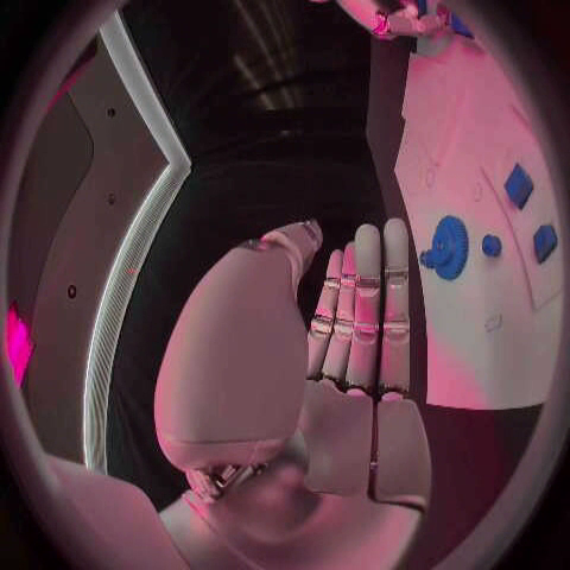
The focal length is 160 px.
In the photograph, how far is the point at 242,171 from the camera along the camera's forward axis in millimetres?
1121

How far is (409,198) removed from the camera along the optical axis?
0.851 feet

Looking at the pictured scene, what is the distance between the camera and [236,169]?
3.785ft

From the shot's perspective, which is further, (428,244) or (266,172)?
(266,172)

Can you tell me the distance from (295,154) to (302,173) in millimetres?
196

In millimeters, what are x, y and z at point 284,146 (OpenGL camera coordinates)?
(-26, 872, -1088)

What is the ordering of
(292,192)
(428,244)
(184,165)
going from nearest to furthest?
(428,244) → (292,192) → (184,165)

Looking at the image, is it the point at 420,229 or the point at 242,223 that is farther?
the point at 242,223

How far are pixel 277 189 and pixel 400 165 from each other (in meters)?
0.805

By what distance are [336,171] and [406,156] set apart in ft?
2.416

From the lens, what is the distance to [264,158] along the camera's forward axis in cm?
110.1

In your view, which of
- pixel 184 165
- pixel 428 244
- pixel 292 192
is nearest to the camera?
pixel 428 244

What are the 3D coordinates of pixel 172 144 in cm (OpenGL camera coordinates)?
(-112.8, 111.4, -111.1)

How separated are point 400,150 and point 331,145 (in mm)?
895

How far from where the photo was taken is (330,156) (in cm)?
94.8

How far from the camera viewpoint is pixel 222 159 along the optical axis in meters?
1.266

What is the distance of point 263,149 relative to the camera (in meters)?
1.147

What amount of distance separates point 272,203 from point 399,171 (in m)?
0.760

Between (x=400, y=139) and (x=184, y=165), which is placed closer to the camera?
(x=400, y=139)

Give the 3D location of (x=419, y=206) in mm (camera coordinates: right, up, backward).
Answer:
(241, 116, -222)

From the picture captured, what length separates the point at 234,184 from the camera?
1097mm

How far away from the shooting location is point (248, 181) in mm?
1065

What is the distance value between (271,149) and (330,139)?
0.469 m
